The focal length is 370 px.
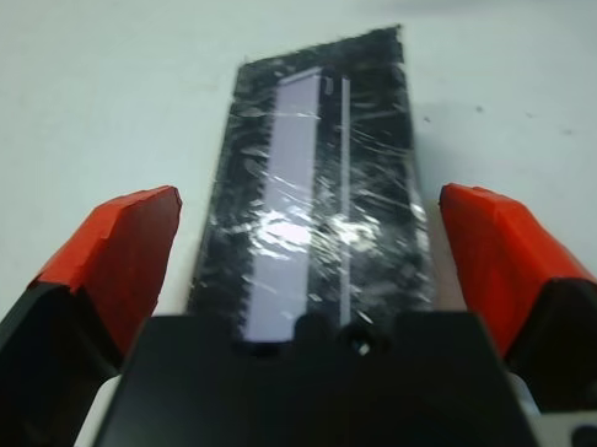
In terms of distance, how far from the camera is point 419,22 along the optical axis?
0.176 m

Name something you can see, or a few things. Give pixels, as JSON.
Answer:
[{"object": "lid", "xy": [317, 213]}]

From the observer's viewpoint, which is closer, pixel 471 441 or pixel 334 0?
pixel 471 441

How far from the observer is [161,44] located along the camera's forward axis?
202 mm

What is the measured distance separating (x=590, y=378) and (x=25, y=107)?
9.64 inches

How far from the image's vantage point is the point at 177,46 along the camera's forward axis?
19.9 cm

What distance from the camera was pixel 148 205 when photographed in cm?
10.2

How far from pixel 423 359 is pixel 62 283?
0.067 m

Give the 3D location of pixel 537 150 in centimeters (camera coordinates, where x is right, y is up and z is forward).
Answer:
(8.2, 2.5, 12.5)

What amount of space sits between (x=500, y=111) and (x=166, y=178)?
0.130 meters

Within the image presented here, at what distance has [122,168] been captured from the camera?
0.507ft

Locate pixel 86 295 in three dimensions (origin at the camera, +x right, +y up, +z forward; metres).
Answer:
(-0.043, -0.015, 0.076)

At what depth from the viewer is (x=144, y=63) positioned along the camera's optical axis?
19.5 centimetres

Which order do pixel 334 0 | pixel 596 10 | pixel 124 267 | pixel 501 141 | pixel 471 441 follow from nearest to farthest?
1. pixel 471 441
2. pixel 124 267
3. pixel 501 141
4. pixel 596 10
5. pixel 334 0

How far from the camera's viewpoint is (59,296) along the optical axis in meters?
0.072

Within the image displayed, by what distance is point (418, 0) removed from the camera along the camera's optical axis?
18.7 cm

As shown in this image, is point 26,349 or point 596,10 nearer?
point 26,349

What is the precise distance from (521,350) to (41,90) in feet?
0.783
